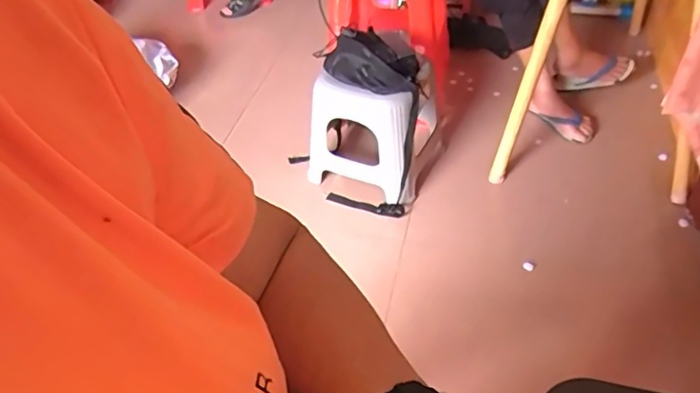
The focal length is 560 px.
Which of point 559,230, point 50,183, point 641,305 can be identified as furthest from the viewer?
point 559,230

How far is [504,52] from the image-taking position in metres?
2.02

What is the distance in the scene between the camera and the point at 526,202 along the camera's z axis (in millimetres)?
1692

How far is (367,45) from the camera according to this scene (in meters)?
1.36

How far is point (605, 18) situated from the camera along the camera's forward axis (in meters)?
2.17

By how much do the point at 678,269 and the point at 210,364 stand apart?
1525 millimetres

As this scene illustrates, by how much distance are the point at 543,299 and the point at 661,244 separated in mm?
347

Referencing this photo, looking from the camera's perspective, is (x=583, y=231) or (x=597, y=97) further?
(x=597, y=97)

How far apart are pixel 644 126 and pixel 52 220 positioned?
1.77 meters

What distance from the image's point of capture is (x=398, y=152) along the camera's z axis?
1.38 m

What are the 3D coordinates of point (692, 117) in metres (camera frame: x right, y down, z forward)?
(0.765, -0.176, 1.241)

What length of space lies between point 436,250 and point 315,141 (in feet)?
1.87

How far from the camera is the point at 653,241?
1484 mm

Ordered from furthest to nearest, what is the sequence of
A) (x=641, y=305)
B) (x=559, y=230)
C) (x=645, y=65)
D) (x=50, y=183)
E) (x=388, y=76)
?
(x=645, y=65) > (x=559, y=230) > (x=641, y=305) > (x=388, y=76) > (x=50, y=183)

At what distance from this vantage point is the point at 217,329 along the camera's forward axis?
8.84 inches

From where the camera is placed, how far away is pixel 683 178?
1.43 meters

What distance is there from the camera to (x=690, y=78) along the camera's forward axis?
1153 millimetres

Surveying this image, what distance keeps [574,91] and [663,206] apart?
0.50m

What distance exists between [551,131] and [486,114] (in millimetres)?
227

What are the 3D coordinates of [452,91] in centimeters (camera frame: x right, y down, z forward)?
(35.1, -35.9, 190.6)

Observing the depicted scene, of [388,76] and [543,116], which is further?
[543,116]

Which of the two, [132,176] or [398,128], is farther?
[398,128]

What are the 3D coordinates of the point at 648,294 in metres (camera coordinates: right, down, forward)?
(0.791, 0.261, 1.469)
